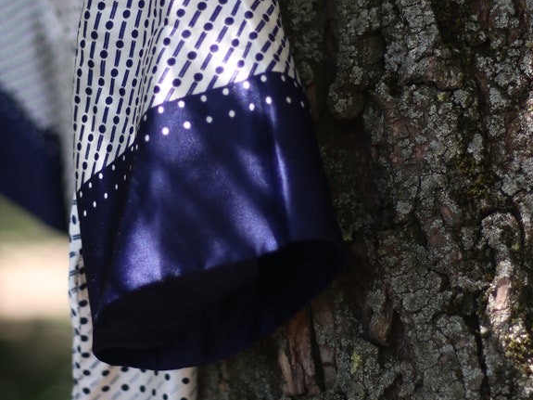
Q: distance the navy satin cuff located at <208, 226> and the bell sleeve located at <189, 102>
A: ~6.7 cm
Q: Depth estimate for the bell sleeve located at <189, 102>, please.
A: ~67.0 cm
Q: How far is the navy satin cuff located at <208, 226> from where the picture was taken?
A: ~65.9 cm
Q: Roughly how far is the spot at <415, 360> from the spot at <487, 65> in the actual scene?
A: ~17.0 cm
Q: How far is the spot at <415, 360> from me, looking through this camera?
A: ~70.3 cm
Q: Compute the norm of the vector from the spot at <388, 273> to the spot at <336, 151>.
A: ~7.8 cm
